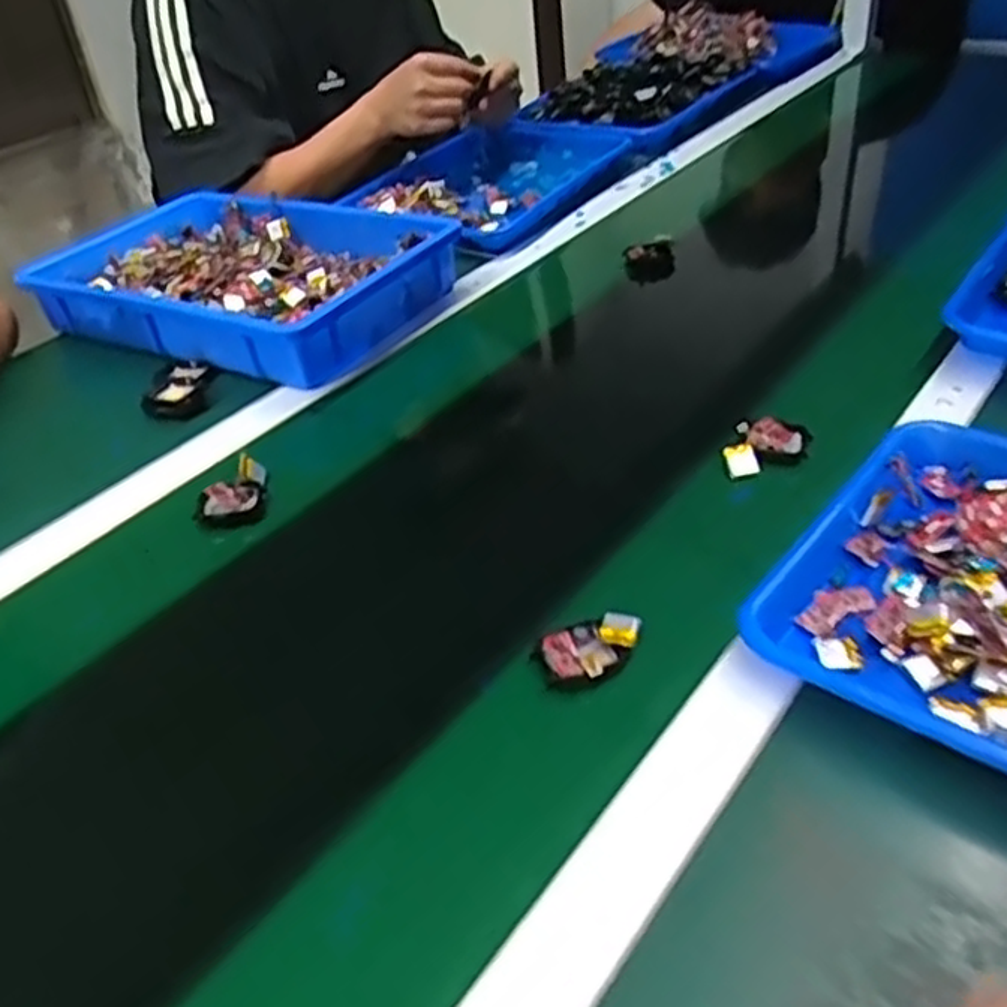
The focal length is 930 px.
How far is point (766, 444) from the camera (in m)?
0.635
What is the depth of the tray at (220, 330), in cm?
93.2
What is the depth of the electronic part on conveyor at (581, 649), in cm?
50.7
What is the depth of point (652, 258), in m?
0.939
